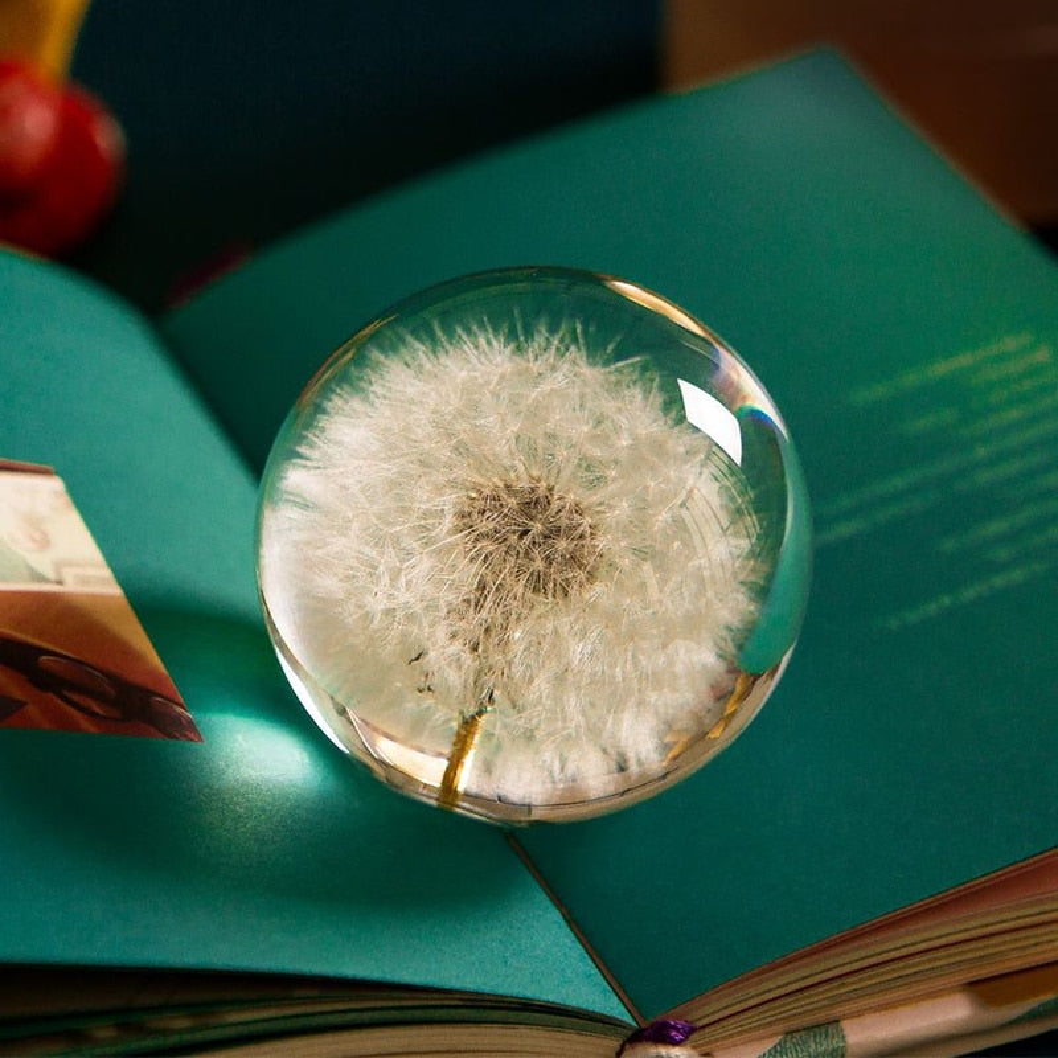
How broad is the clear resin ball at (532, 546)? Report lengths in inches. 3.0 inches.
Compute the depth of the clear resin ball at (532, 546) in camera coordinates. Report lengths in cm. 25.4 centimeters.
